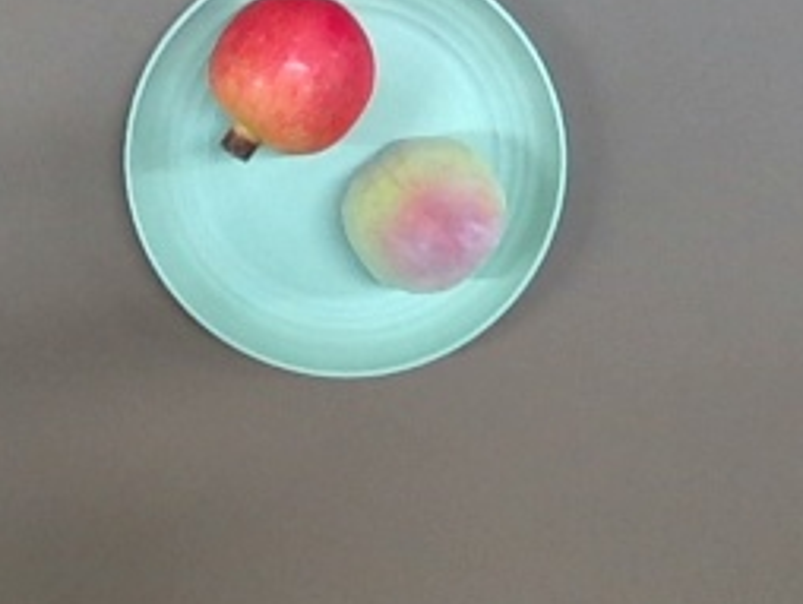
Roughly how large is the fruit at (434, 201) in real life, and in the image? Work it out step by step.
Real size: about 7.7 cm
Edges: (367, 269), (479, 157)
Size in pixels = sqrt((479 - 367)^2 + (269 - 157)^2) = 158 px
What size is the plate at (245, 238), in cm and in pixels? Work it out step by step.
Real size: about 22.7 cm
Edges: (192, 315), (500, 6)
Size in pixels = sqrt((500 - 192)^2 + (315 - 6)^2) = 436 px
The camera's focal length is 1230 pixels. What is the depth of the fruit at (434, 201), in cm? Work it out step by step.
Depth = focal length * real size / size in pixels = 1230 * 7.7 / 158 = 59.9 cm
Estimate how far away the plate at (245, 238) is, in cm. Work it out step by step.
Depth = focal length * real size / size in pixels = 1230 * 22.7 / 436 = 64.0 cm
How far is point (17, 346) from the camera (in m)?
0.69
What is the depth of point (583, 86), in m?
0.63
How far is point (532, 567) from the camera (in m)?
0.70
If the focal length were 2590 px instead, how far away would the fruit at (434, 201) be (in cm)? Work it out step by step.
Depth = focal length * real size / size in pixels = 2590 * 7.7 / 158 = 126.2 cm
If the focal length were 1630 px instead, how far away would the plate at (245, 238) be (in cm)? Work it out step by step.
Depth = focal length * real size / size in pixels = 1630 * 22.7 / 436 = 84.9 cm
